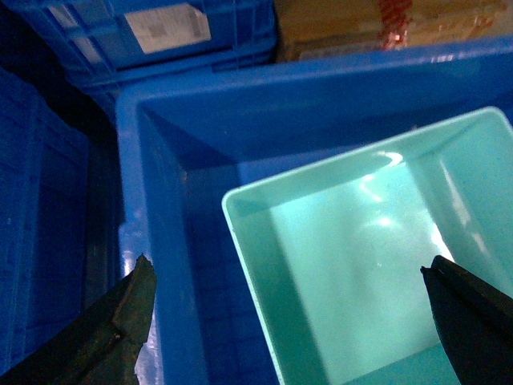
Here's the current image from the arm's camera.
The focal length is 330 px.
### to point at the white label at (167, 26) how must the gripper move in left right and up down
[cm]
12.7 cm left, 5.1 cm up

